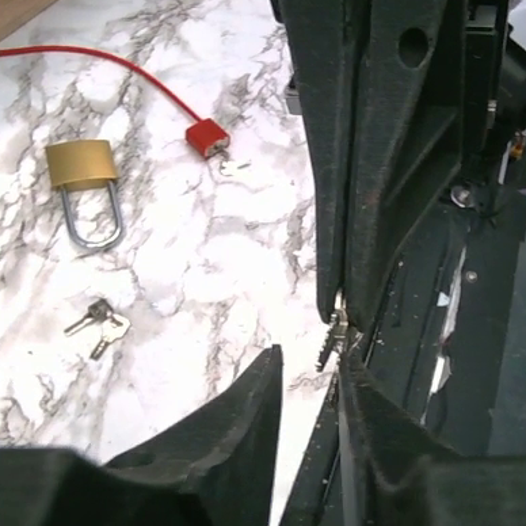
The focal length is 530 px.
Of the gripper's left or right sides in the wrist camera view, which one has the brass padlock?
left
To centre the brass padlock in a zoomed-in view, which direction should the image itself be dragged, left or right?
right
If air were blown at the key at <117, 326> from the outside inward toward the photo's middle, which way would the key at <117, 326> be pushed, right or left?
right
